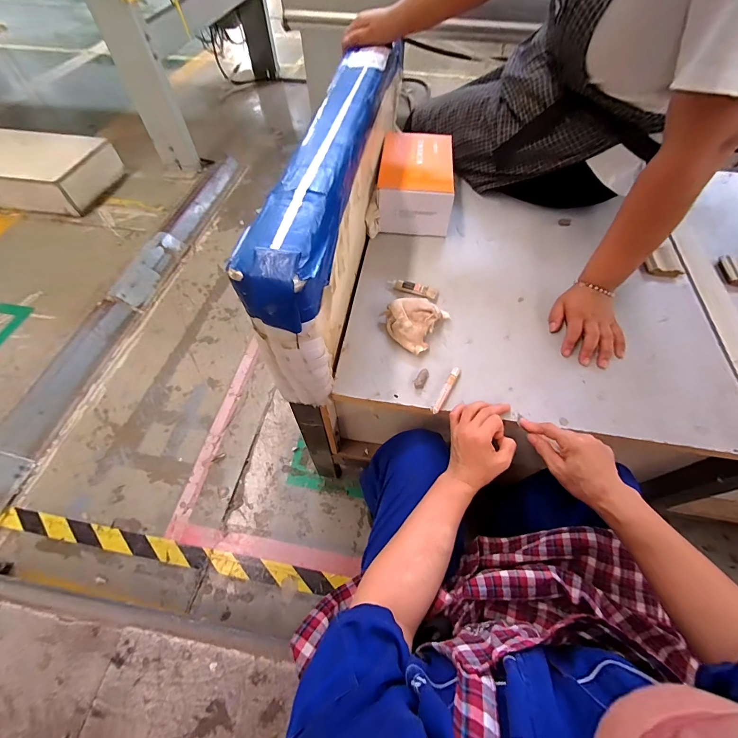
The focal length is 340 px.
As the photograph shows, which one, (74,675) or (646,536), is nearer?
(646,536)

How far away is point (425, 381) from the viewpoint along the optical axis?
1.797 ft

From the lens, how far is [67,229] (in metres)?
1.621

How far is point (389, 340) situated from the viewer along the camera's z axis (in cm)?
59.5

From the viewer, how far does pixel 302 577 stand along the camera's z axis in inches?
33.19

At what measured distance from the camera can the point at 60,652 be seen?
56.1cm

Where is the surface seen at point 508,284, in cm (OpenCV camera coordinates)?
(27.3, -16.5, 67.5)

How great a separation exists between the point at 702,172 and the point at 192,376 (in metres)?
1.289

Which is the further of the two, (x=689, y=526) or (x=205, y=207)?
(x=205, y=207)

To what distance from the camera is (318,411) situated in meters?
0.601

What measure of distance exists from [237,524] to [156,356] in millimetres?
669

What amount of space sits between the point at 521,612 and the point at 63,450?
124.4 cm

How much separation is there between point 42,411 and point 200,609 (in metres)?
0.764

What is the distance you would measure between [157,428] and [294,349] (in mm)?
880

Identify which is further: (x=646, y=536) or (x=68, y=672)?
(x=68, y=672)

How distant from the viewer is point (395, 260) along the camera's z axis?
702mm

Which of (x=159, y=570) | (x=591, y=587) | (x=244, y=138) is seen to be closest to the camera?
(x=591, y=587)

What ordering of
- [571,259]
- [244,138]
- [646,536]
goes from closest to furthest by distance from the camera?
[646,536], [571,259], [244,138]

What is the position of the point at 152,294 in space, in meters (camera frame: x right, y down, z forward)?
(-0.852, -0.291, 1.353)

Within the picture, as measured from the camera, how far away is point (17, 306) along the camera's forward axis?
1304 mm

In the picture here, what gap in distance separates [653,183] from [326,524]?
3.086 feet

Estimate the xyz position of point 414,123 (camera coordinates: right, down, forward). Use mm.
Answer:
(120, -644, 903)

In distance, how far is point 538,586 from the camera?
42.5cm
